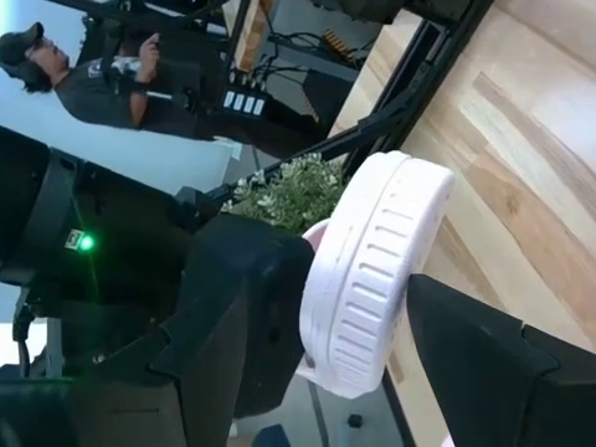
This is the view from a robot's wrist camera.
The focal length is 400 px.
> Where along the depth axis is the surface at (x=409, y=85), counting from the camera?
approximately 51.8cm
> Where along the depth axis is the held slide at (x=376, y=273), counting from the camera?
approximately 10.9cm
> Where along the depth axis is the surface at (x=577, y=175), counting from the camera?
approximately 31.8cm
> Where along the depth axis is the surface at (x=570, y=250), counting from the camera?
approximately 31.7cm
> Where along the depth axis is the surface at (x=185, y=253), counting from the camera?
approximately 17.7cm
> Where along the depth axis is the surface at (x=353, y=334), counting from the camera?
approximately 11.4cm
